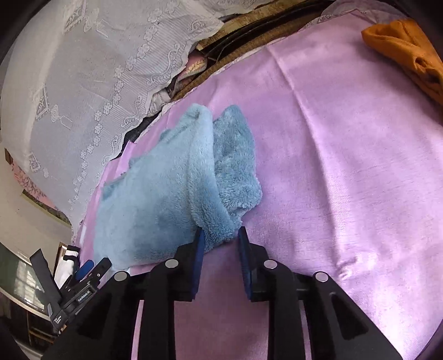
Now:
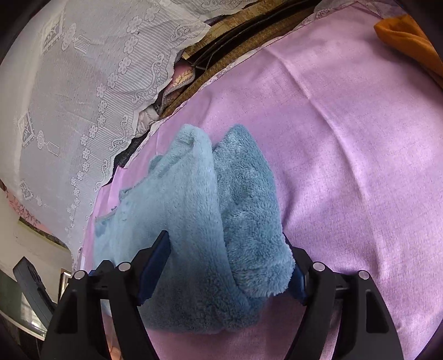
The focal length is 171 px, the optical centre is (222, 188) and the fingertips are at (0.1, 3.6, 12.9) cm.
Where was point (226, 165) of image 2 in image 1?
[220, 132]
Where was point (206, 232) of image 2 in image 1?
[202, 172]
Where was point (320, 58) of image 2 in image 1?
[308, 58]
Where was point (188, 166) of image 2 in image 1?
[192, 132]
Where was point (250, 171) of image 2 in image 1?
[237, 136]
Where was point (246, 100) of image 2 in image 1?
[244, 88]
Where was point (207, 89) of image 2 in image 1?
[215, 78]
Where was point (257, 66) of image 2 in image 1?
[257, 61]
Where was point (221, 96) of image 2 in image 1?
[225, 84]
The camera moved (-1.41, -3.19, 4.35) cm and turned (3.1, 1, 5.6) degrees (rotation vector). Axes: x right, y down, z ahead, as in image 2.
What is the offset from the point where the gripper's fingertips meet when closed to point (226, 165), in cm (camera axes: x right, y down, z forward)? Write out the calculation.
Same point in image 1: (220, 132)
Lens distortion: too large to triangulate
Depth ~ 13.6 cm
Right of the camera = (x - centre x) * depth / focal length = (226 - 222) * 13.6 / 171 = 0.3 cm
Down from the camera = (y - centre y) * depth / focal length = (165 - 188) * 13.6 / 171 = -1.8 cm
Offset = (right, down, depth) - fingertips = (0.3, -1.8, 13.6) - (0.1, 3.6, 12.9) = (0.2, -5.4, 0.7) cm
Between the fingers? no
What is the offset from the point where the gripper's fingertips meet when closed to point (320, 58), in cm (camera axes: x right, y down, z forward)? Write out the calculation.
Same point in image 1: (308, 58)
Lens distortion: too large to triangulate
Depth ~ 12.5 cm
Right of the camera ~ 11.0 cm
Down from the camera ~ -14.6 cm
Offset = (right, down, depth) - fingertips = (11.0, -14.6, 12.5) - (0.1, 3.6, 12.9) = (10.9, -18.2, -0.4) cm
Between the fingers? no
